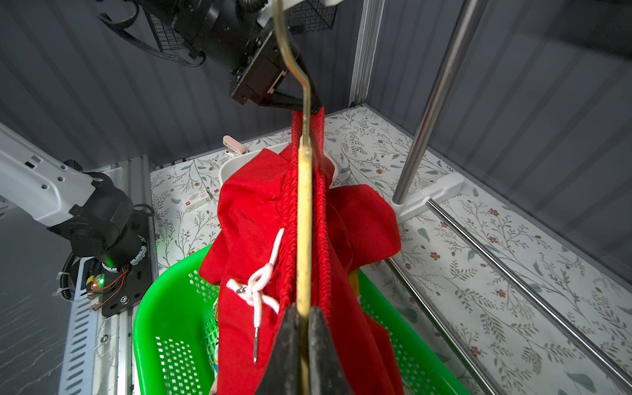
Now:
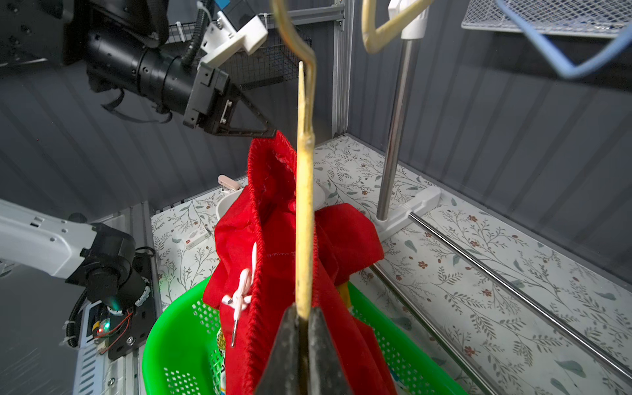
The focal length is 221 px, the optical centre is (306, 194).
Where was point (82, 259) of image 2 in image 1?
[70, 216]
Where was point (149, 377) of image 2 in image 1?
[139, 346]
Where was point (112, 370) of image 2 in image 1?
[105, 326]
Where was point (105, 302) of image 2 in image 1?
[98, 257]
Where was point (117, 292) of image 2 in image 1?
[107, 252]
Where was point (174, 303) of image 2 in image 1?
[170, 270]
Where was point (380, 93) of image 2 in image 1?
[410, 61]
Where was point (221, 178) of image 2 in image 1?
[226, 139]
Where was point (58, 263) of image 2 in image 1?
[44, 212]
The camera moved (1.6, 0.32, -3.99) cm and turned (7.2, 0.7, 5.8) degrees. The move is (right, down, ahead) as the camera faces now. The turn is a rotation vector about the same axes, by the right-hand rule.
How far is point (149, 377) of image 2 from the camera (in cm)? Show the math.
Same point in image 1: (139, 346)
Lens distortion: small, but non-square pixels can throw off triangulation
Estimated depth: about 25.7 cm
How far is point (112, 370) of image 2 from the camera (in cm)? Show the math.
Same point in image 1: (105, 326)
Lens distortion: small, but non-square pixels can throw off triangulation
Estimated depth: about 34.8 cm
